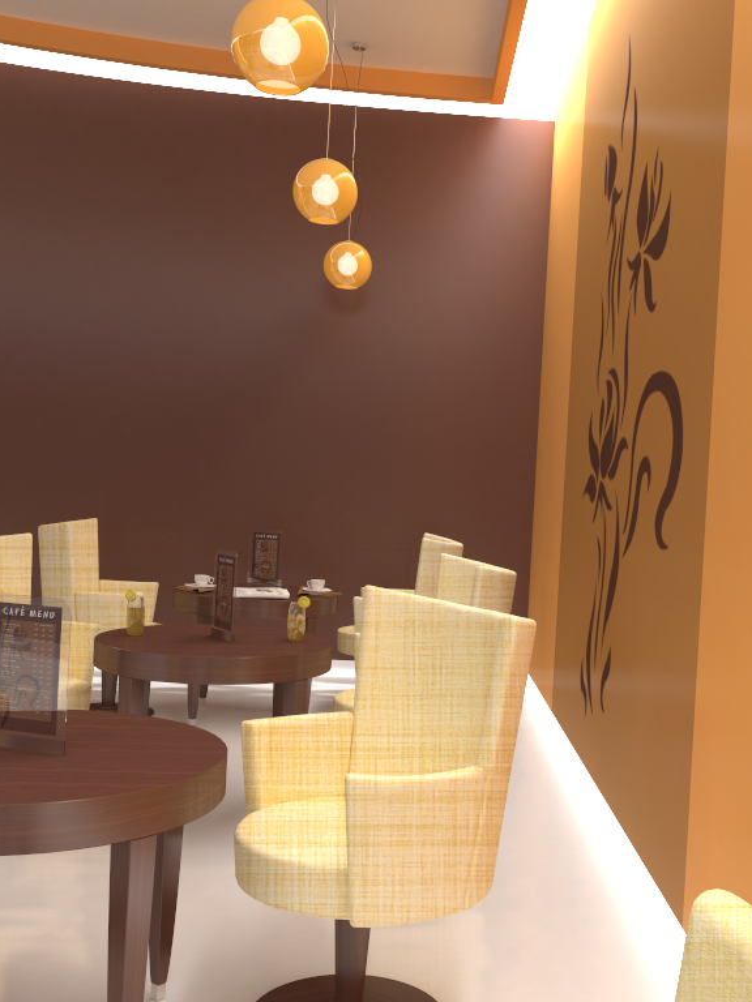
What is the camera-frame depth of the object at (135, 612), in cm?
433.2
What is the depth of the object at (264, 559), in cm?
629.5
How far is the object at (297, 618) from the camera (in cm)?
442.8
